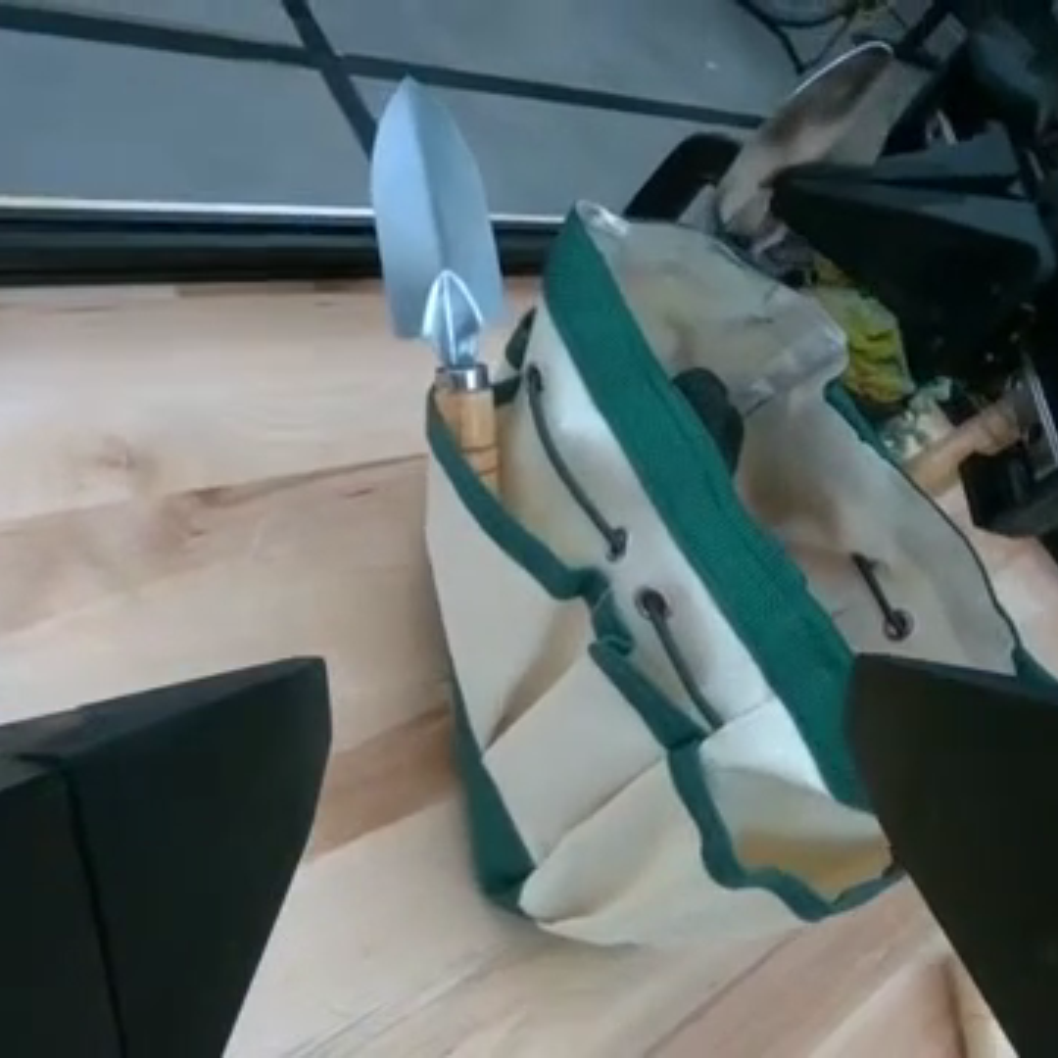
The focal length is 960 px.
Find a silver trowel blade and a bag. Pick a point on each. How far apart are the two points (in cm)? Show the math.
Silver trowel blade: at (427, 180), depth ≈ 26.3 cm
Bag: at (668, 589), depth ≈ 24.3 cm
Gap in the image plane ≈ 12.8 cm
Depth gap = 26.3 − 24.3 = 2.0 cm
Distance = √(gap in the image plane² + depth gap²) = √(12.8² + 2.0²) = 13.0 cm
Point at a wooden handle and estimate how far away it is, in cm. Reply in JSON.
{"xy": [465, 407], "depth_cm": 26.8}
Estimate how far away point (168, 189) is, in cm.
162.2
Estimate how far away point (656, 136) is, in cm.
255.4
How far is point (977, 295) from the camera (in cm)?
28.9
